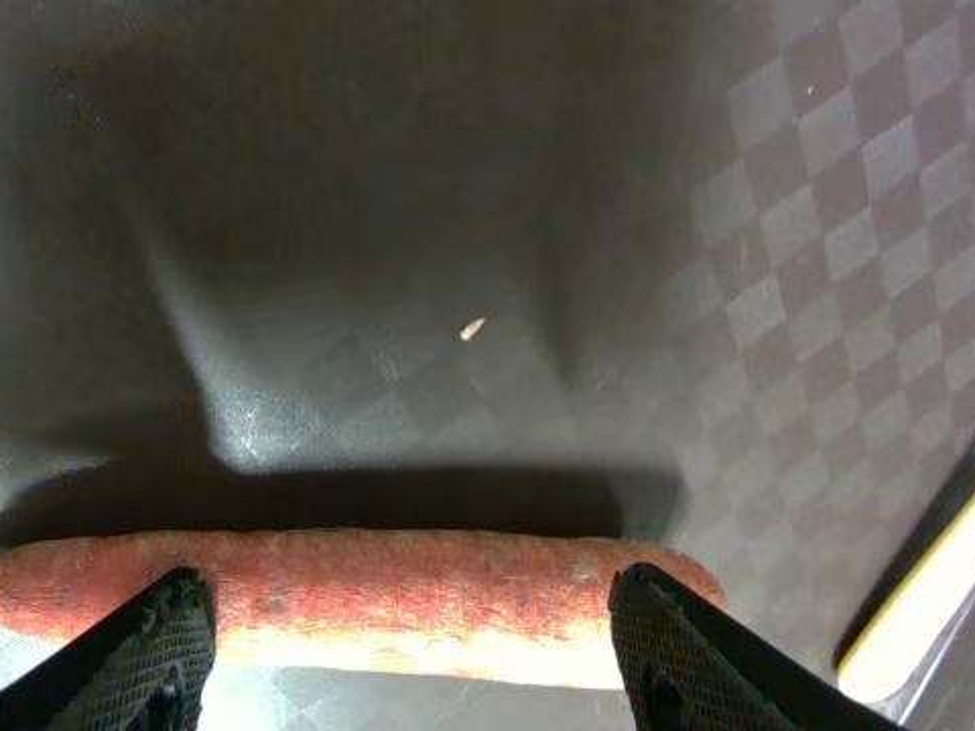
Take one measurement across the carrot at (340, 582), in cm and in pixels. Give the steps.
Real size ≈ 2.1 cm
Endpoints: (336, 667), (343, 531)
Size in the image = √((343 − 336)² + (667 − 531)²) = 136 px
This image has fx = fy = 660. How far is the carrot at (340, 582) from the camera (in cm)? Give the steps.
Depth = focal length × real size / size in the image = 660 × 2.1 / 136 = 10.2 cm
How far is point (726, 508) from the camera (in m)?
0.147
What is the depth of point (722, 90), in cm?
11.0
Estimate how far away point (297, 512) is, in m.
0.113
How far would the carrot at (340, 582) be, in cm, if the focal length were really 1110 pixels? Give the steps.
Depth = focal length × real size / size in the image = 1110 × 2.1 / 136 = 17.1 cm
